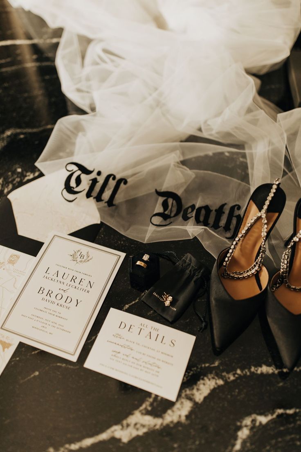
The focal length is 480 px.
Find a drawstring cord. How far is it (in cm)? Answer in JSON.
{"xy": [206, 304], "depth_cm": 71.8}
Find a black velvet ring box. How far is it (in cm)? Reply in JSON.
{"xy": [143, 272], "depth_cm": 70.6}
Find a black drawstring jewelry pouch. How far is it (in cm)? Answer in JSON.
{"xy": [178, 289], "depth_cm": 71.6}
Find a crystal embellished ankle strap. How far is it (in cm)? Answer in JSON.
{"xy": [242, 234], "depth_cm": 73.9}
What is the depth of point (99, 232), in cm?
81.5
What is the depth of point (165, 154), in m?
0.867
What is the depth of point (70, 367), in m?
0.684
